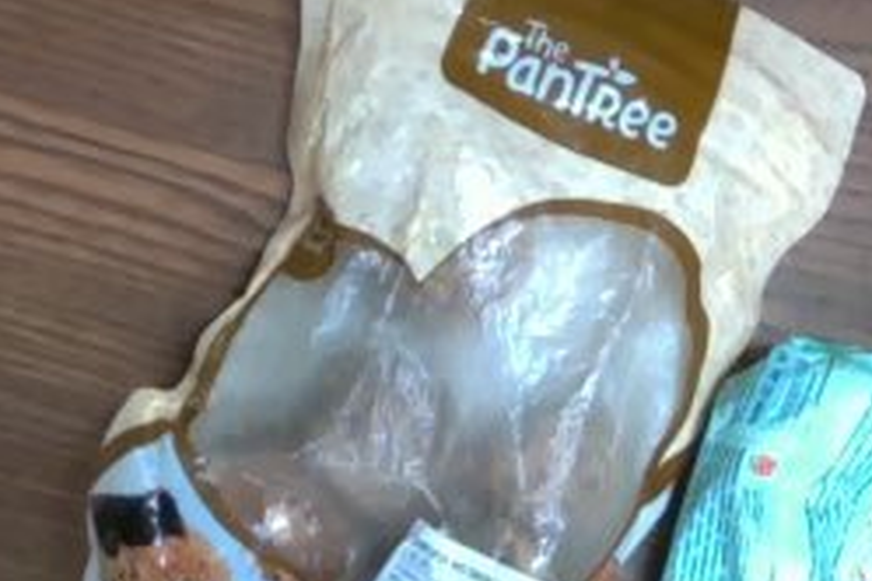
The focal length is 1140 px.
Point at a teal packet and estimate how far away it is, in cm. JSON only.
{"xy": [859, 439], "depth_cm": 28.5}
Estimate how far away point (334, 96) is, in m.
0.281
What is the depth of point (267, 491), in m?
0.277
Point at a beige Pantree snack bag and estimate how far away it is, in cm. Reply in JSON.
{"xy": [376, 502], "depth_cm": 27.6}
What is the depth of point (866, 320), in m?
0.322
